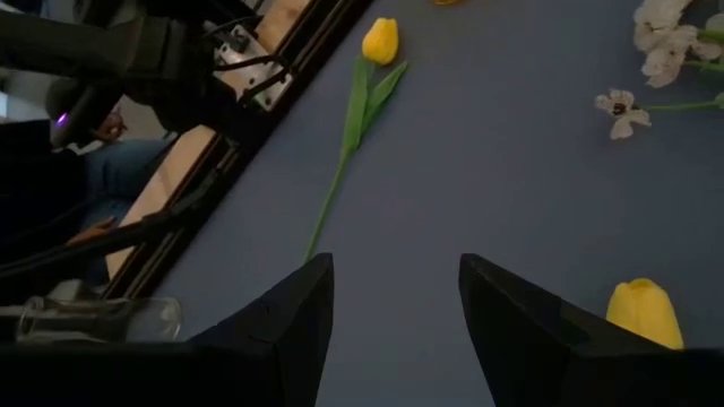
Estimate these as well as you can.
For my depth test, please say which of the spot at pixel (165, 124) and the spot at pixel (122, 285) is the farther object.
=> the spot at pixel (122, 285)
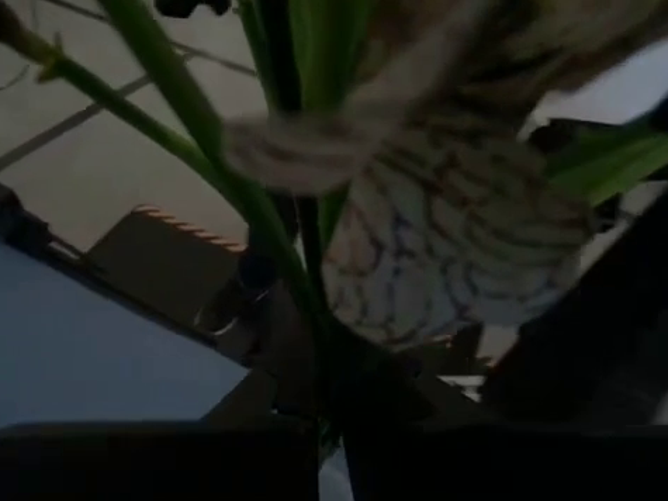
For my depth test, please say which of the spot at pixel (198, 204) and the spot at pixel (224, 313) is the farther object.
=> the spot at pixel (198, 204)
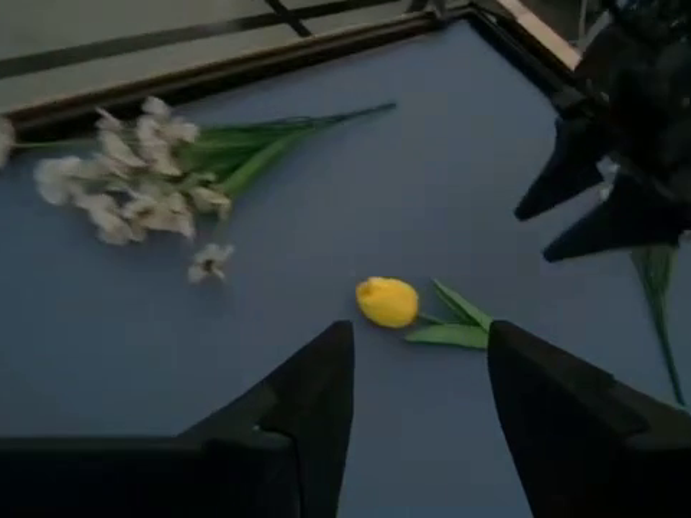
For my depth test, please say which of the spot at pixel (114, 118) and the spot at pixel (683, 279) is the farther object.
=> the spot at pixel (683, 279)
